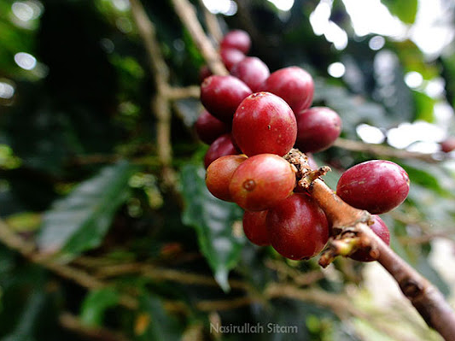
<question>I want to know how far the coffee cherry seen at column 374, row 185 is from the green leaf seen at column 211, row 223.
Options: 0.086 m | 0.124 m | 0.257 m | 0.178 m</question>
<answer>0.086 m</answer>
<question>Distance of pixel column 246, row 73 from the lens?
Options: 0.111 m | 0.167 m</question>
<answer>0.111 m</answer>
<question>the depth at the coffee cherry seen at column 374, row 185?
Options: 0.152 m | 0.077 m</question>
<answer>0.077 m</answer>
<question>Along the camera's optical axis, how much farther is the green leaf seen at column 211, row 223 than the cluster of coffee cherries seen at column 260, row 149?
Options: 0.013 m | 0.023 m | 0.039 m | 0.067 m</question>
<answer>0.067 m</answer>
<question>From this vantage point, how far off is pixel column 283, row 212?
Options: 0.024 m | 0.079 m | 0.044 m</question>
<answer>0.079 m</answer>
<question>pixel column 191, row 191 or pixel column 92, row 189 nearer to camera
Options: pixel column 191, row 191 | pixel column 92, row 189</question>
<answer>pixel column 191, row 191</answer>
